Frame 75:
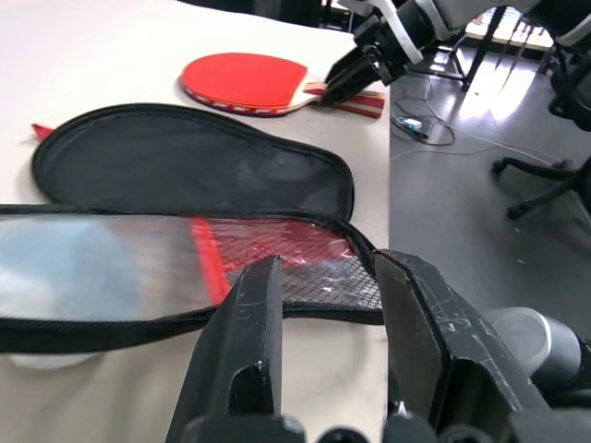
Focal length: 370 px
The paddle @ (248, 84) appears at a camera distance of seventeen inches.
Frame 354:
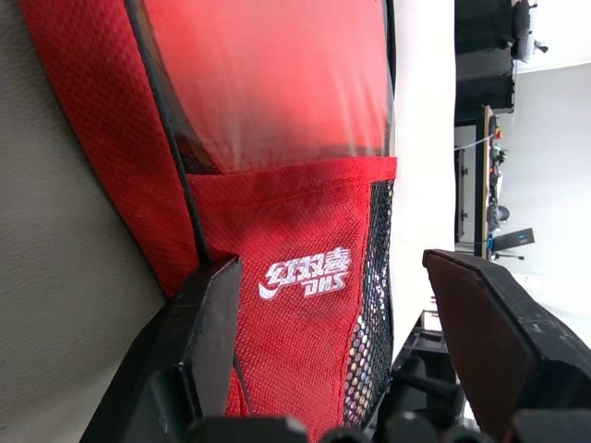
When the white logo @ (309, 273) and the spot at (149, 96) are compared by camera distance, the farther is the white logo @ (309, 273).
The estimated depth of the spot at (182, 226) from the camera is four inches.
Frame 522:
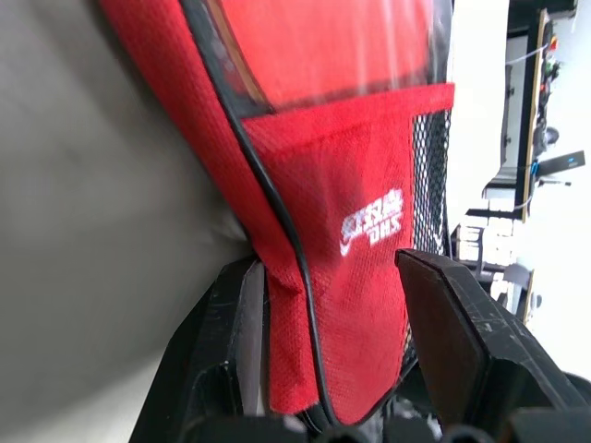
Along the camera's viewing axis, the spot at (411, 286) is four inches out.
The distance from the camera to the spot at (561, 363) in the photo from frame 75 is thirteen inches.
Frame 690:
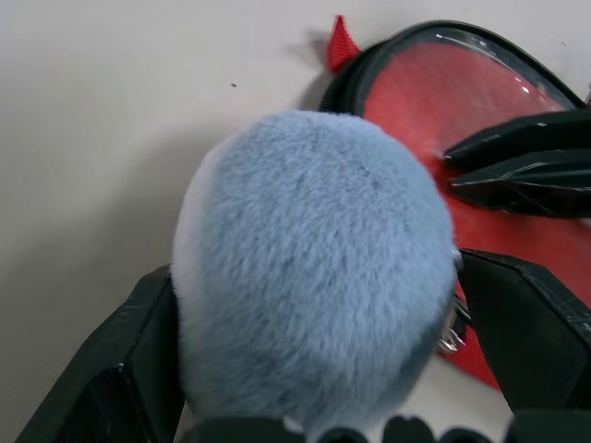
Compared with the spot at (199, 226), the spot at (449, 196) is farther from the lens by three inches.
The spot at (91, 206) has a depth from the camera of four inches.
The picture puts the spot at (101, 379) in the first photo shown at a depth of seven inches.
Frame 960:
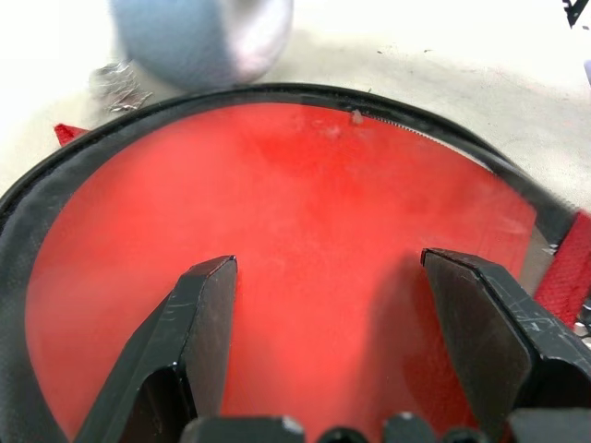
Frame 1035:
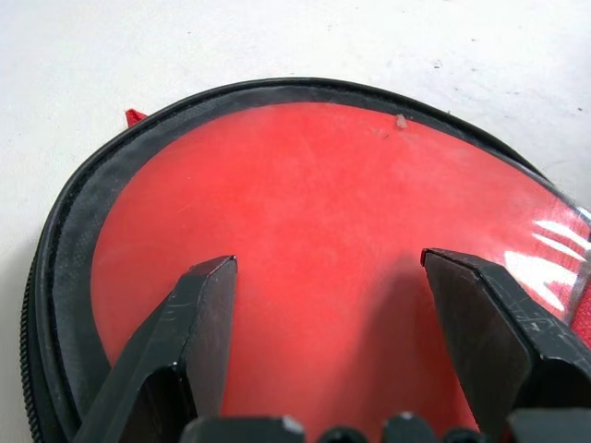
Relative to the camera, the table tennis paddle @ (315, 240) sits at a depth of five inches.
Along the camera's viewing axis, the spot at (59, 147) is six inches out.
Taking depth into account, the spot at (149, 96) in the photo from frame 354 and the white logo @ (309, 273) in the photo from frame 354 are three inches apart.
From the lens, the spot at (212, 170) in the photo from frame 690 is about three inches away.
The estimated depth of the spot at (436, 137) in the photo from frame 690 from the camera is six inches.
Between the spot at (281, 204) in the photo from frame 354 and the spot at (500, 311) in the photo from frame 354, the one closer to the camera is the spot at (500, 311) in the photo from frame 354.
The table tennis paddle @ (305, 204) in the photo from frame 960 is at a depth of five inches.
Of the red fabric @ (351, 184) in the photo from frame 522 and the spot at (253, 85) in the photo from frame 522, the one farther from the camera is the red fabric @ (351, 184) in the photo from frame 522.
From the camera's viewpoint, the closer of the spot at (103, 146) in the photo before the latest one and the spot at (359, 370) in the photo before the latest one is the spot at (359, 370) in the photo before the latest one.
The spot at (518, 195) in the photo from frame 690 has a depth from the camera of five inches.
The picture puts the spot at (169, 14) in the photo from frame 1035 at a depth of nine inches.
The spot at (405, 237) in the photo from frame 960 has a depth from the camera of five inches.
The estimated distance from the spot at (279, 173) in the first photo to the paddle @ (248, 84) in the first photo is seven inches.
